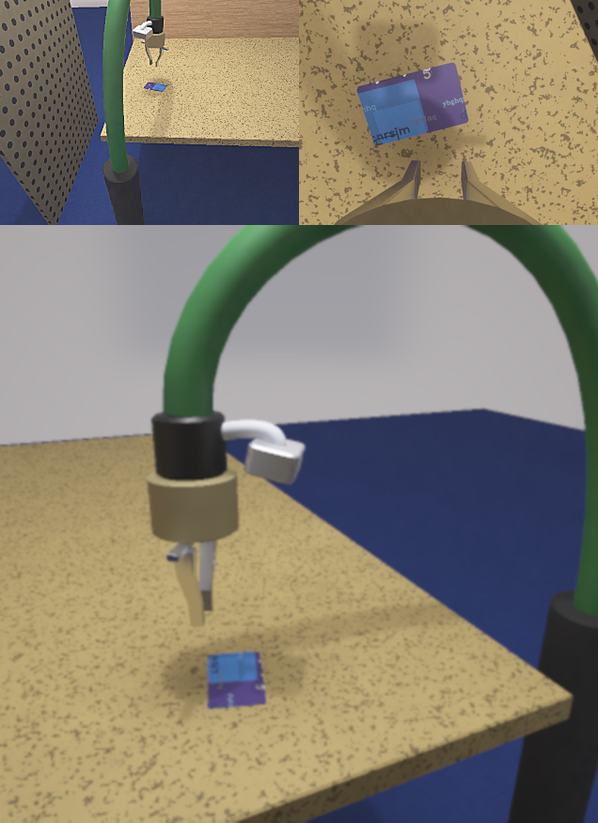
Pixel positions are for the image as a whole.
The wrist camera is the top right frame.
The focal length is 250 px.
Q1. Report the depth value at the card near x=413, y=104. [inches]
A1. 8.5 inches

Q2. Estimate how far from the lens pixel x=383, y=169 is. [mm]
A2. 227 millimetres

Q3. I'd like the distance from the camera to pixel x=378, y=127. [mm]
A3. 218 millimetres

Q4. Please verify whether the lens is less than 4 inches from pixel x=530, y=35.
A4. nope

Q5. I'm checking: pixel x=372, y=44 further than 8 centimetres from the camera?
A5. yep

